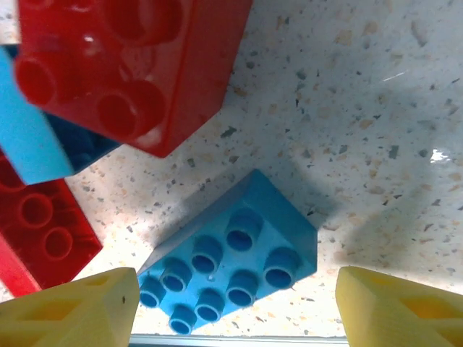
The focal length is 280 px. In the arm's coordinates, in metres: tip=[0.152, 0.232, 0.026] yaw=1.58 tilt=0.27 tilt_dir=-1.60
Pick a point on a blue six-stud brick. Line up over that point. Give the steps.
Blue six-stud brick: at (231, 264)
Spot straight below the gripper: (236, 281)
Error right in the image ≈ -0.001 m
Error up in the image ≈ 0.007 m
Image right, in the arm's axes = (cos(yaw), sin(yaw)) = (cos(1.58), sin(1.58)) = (-0.009, 1.000)
Image up, in the arm's axes = (-sin(yaw), cos(yaw)) = (-1.000, -0.009)
Move = error right × image right + error up × image up = -0.001 × (-0.009, 1.000) + 0.007 × (-1.000, -0.009) = (-0.007, -0.001) m
New position = tip + move = (0.152, 0.232) + (-0.007, -0.001) = (0.145, 0.231) m
Length of the move = √((-0.007)² + (-0.001)²) = 0.007 m
Lined up before the move (within 0.02 m)? 0.007 < 0.02, so yes
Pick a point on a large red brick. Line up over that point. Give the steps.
Large red brick: at (124, 65)
Spot straight below the gripper: (236, 281)
Error right in the image ≈ -0.014 m
Error up in the image ≈ 0.067 m
Image right, in the arm's axes = (cos(yaw), sin(yaw)) = (cos(1.58), sin(1.58)) = (-0.009, 1.000)
Image up, in the arm's axes = (-sin(yaw), cos(yaw)) = (-1.000, -0.009)
Move = error right × image right + error up × image up = -0.014 × (-0.009, 1.000) + 0.067 × (-1.000, -0.009) = (-0.067, -0.015) m
New position = tip + move = (0.152, 0.232) + (-0.067, -0.015) = (0.085, 0.217) m
Length of the move = √((-0.067)² + (-0.015)²) = 0.069 m
Lined up before the move (within 0.02 m)? 0.069 ≥ 0.02, so no
